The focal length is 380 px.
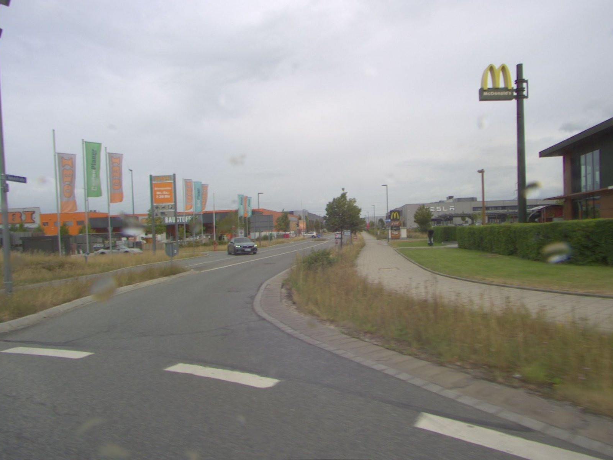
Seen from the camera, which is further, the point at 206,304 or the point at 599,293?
the point at 206,304

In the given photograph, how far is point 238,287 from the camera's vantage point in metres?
12.6

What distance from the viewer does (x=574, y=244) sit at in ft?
41.6

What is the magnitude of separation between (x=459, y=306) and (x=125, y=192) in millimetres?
35357

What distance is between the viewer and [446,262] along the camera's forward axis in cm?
1606

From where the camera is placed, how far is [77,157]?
2992cm

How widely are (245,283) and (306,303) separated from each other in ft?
15.4

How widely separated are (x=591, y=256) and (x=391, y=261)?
28.7ft

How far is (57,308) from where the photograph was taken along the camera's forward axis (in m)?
8.75

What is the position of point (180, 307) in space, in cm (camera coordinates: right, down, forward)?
(-294, 174, 894)

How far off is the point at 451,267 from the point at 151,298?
1037cm

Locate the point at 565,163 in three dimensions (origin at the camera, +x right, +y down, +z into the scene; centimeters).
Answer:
(2839, -706, 3978)

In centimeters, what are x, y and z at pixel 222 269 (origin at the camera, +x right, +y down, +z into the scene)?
(-423, 194, 1935)

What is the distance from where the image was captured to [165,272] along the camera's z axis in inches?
631

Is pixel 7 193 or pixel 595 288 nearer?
pixel 595 288

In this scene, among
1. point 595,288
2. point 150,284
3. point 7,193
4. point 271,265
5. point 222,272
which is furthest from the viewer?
point 271,265

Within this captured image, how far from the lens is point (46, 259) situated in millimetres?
23505

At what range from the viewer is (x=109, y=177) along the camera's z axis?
116 ft

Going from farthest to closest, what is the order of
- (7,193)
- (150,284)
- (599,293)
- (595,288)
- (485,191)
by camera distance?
(485,191), (150,284), (7,193), (595,288), (599,293)

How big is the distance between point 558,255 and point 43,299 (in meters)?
15.8

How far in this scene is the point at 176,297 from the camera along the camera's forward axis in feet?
34.7

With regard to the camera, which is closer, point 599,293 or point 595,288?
point 599,293

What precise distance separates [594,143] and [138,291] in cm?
4064
